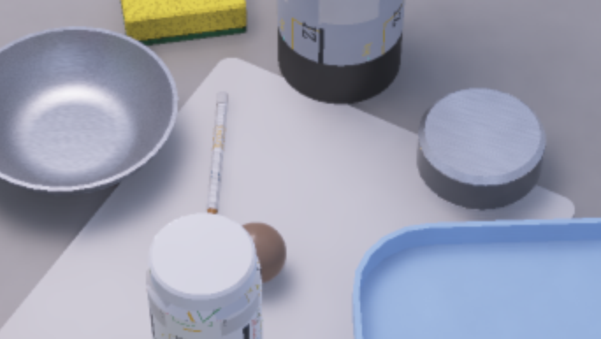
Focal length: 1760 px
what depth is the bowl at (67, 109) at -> About 48.2 inches.
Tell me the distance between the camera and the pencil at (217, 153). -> About 47.1 inches.
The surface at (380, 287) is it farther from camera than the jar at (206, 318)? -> Yes.
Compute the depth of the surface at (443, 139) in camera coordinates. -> About 46.0 inches.
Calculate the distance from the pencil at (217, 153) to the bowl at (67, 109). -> About 4.5 inches.
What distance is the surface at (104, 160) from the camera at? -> About 47.1 inches.
